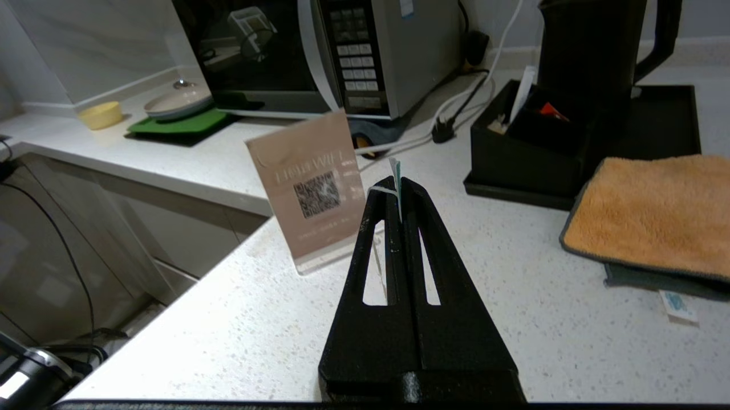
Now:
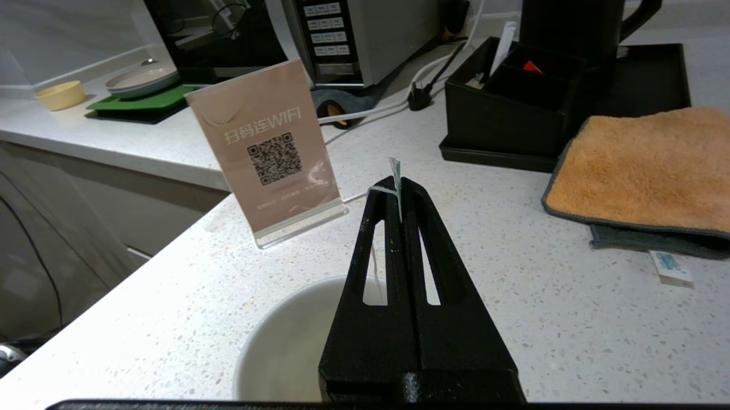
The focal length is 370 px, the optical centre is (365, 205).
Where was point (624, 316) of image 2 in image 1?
[635, 351]
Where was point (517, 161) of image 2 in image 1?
[536, 199]
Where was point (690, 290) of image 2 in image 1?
[696, 329]
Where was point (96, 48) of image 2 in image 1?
[132, 70]
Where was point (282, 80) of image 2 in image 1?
[327, 127]
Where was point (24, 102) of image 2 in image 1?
[65, 120]
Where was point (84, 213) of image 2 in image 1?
[115, 226]
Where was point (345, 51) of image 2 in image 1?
[374, 87]
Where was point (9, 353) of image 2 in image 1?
[47, 358]
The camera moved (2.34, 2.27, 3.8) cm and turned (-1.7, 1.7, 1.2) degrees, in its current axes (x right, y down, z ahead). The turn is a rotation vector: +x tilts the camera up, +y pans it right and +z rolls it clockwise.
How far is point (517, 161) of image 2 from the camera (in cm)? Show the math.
Same point in image 1: (536, 199)
Lens distortion: small
With the camera's turn undone = (536, 199) rotated by (1.7, -1.7, -1.2) degrees = (523, 185)
Parallax in y = 185 - 161 = 24 px
Pixels from centre = 185 - 205 = -20 px
Depth = (focal length · move down - pixels from centre · move ahead) / parallax = (370 · 2.27 - (-20) · 3.8) / 24 = (839.9 - (-76)) / 24 = 915.9 / 24 = 38.2 cm
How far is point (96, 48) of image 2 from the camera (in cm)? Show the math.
Same point in image 1: (132, 70)
Lens distortion: small
With the camera's turn undone = (132, 70) rotated by (1.7, -1.7, -1.2) degrees = (111, 60)
Parallax in x = 111 - 96 = 15 px
Pixels from centre = 111 - 365 = -254 px
Depth = (focal length · move right - pixels from centre · move ahead) / parallax = (370 · 2.34 - (-254) · 3.8) / 15 = (865.8 - (-965.2)) / 15 = 1831 / 15 = 122.1 cm
